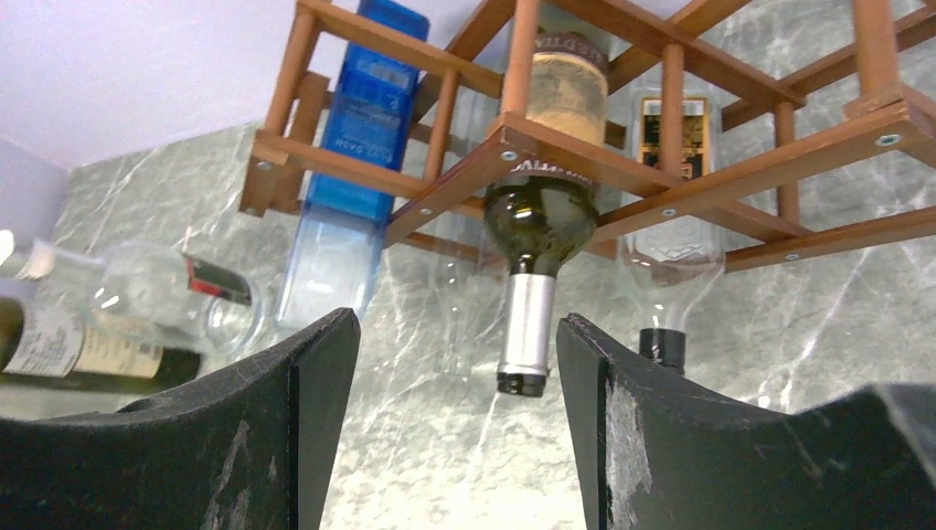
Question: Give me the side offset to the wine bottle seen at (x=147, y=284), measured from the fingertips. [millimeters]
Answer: That's 284 mm left.

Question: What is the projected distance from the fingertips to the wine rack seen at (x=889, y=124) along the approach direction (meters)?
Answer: The wine rack seen at (x=889, y=124): 0.086 m.

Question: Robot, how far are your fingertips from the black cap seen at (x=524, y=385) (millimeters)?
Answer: That's about 131 mm.

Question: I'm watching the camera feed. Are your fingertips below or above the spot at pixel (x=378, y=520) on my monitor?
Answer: The fingertips appear above the spot at pixel (x=378, y=520) in the image.

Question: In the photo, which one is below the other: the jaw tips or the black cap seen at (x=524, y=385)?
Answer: The black cap seen at (x=524, y=385) appears below the jaw tips in the photo.

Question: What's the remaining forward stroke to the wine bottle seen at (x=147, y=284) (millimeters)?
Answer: Approx. 171 mm.

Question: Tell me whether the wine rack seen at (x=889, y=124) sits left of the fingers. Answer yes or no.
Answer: no

